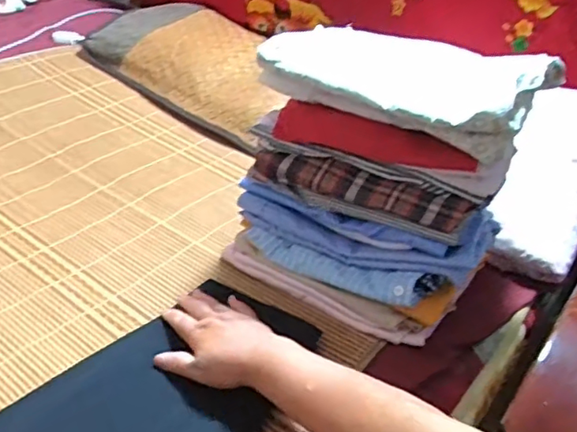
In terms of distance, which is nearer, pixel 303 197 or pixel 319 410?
pixel 319 410

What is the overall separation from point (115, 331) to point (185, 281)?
0.367 ft

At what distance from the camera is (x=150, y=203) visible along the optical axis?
2.815ft

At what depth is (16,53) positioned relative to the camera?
124.0 centimetres

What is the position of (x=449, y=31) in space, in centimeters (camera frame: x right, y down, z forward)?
(29.8, -34.1, 107.6)

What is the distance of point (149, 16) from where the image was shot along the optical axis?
1.300m

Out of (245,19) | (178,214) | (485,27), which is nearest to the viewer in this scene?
(178,214)

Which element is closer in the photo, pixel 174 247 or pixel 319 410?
pixel 319 410

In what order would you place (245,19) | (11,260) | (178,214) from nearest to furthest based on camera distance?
1. (11,260)
2. (178,214)
3. (245,19)

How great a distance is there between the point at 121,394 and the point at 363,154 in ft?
1.163

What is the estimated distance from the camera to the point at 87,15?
55.57 inches

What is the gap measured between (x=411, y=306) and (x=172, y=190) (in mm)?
431

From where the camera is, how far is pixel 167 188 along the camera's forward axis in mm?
892

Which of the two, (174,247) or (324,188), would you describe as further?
(174,247)

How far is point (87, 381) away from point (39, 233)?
27.8 centimetres

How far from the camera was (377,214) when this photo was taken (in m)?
0.644

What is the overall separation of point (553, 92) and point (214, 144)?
1.806 feet

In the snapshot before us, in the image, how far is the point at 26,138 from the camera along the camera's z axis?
0.982 m

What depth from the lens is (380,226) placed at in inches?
25.67

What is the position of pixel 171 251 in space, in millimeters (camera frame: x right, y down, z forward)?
(-156, 48, 774)

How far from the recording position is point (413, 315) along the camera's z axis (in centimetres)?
64.3

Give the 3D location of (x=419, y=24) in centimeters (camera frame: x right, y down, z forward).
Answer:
(24.8, -36.4, 110.0)

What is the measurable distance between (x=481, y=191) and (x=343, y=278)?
18.0 cm
